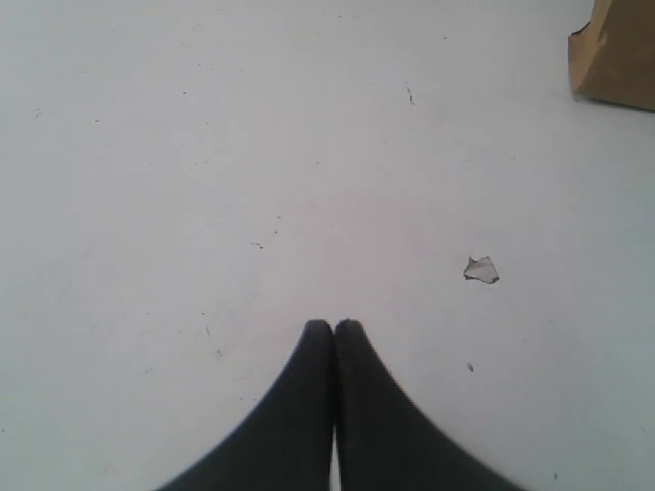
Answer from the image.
nearer the camera? the small scrap at (x=481, y=268) or pixel (x=78, y=409)
Tell me briefly. Answer: Pixel (x=78, y=409), I think.
Out of pixel (x=25, y=439) and pixel (x=594, y=81), which one is the farther away? Tell me briefly. Answer: Pixel (x=594, y=81), I'd say.
camera to pixel (x=134, y=309) distance pls
Tell me briefly. Answer: Close to 28.8 centimeters.
what's the gap in depth from pixel (x=250, y=399) to pixel (x=108, y=213)
Tell me briefly. Answer: About 10.1 centimeters.
At what distance from the camera does pixel (x=584, y=133) appear? Tell me briefly. Answer: Roughly 42.7 centimeters from the viewpoint.
Any idea how far pixel (x=25, y=439) is from the small scrap at (x=481, y=268)? Tell me briefly. Answer: Roughly 25.8 centimeters.
